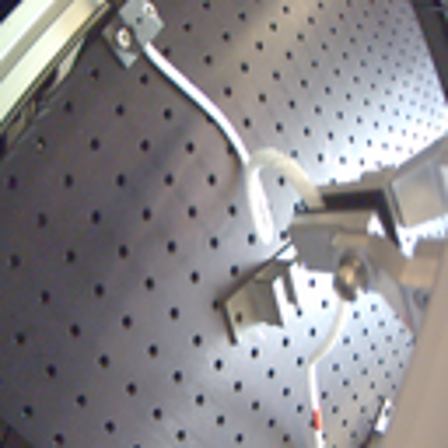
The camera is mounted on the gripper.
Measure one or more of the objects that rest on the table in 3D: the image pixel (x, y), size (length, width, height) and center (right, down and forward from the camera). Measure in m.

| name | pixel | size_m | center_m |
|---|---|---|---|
| metal bracket | [271, 295] | [0.074, 0.044, 0.028] | [0.038, 0.042, 0.284] |

